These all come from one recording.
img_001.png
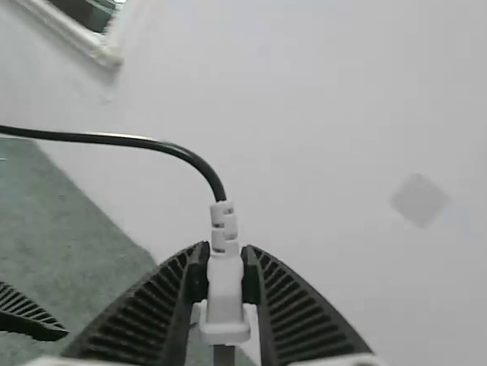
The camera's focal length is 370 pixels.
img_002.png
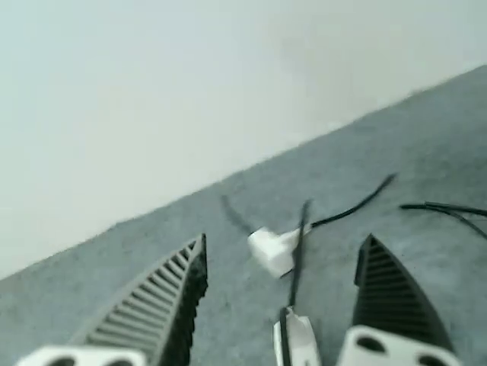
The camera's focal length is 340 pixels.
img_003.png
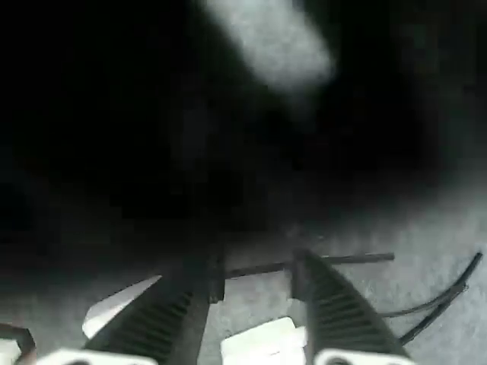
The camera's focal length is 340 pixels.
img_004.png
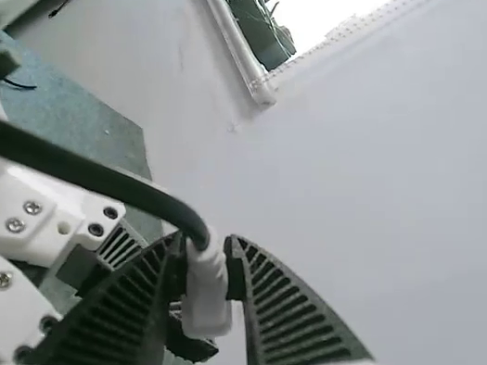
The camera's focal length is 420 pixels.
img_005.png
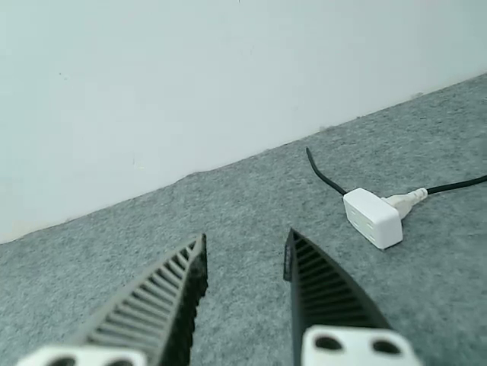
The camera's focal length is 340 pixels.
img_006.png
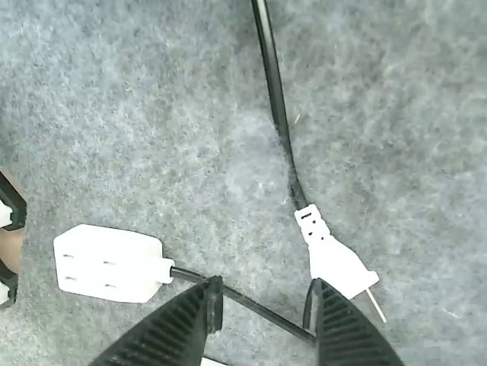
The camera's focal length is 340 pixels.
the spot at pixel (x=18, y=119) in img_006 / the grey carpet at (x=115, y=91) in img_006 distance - 7.4 cm
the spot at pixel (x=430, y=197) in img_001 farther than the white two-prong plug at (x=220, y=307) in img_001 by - 38.1 cm
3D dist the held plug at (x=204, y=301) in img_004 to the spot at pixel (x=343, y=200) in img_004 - 48.0 cm
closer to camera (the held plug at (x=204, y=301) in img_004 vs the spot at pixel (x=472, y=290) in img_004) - the held plug at (x=204, y=301) in img_004
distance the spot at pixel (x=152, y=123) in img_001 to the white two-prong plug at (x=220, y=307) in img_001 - 58.1 cm
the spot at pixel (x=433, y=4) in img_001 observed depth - 47.8 cm
